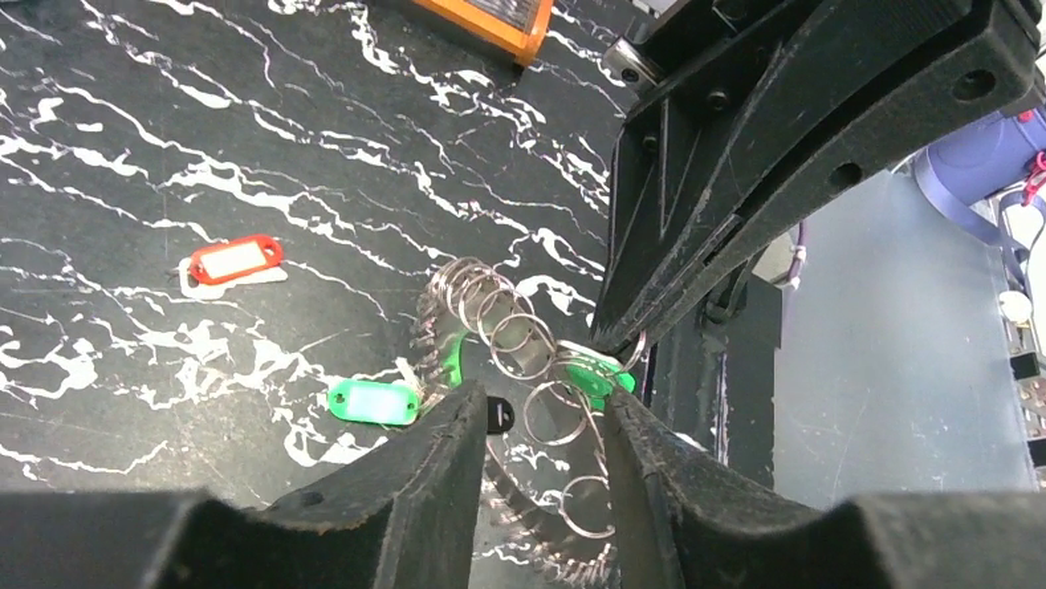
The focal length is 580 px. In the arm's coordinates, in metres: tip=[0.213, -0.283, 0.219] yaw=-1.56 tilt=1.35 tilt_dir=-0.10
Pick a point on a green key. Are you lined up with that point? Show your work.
Green key: at (377, 403)
Spot straight below the gripper: (381, 499)
Gap right in the picture ~ -0.009 m
Gap up in the picture ~ 0.051 m
Picture right, in the arm's axes = (cos(yaw), sin(yaw)) = (cos(-1.56), sin(-1.56)) = (0.011, -1.000)
Picture up, in the arm's axes = (-sin(yaw), cos(yaw)) = (1.000, 0.011)
Move = gap right * picture right + gap up * picture up = -0.009 * (0.011, -1.000) + 0.051 * (1.000, 0.011) = (0.051, 0.010) m
New position = tip + move = (0.213, -0.283) + (0.051, 0.010) = (0.264, -0.273) m
Length of the move = sqrt(0.051**2 + 0.010**2) = 0.052 m
Lined up (within 0.02 m)? 0.052 >= 0.02, so no
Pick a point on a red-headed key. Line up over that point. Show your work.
Red-headed key: at (224, 261)
Spot straight below the gripper: (381, 499)
Gap right in the picture ~ -0.103 m
Gap up in the picture ~ 0.119 m
Picture right, in the arm's axes = (cos(yaw), sin(yaw)) = (cos(-1.56), sin(-1.56)) = (0.011, -1.000)
Picture up, in the arm's axes = (-sin(yaw), cos(yaw)) = (1.000, 0.011)
Move = gap right * picture right + gap up * picture up = -0.103 * (0.011, -1.000) + 0.119 * (1.000, 0.011) = (0.118, 0.104) m
New position = tip + move = (0.213, -0.283) + (0.118, 0.104) = (0.331, -0.179) m
Length of the move = sqrt(0.118**2 + 0.104**2) = 0.157 m
Lined up to begin with (within 0.02 m)? 0.157 >= 0.02, so no
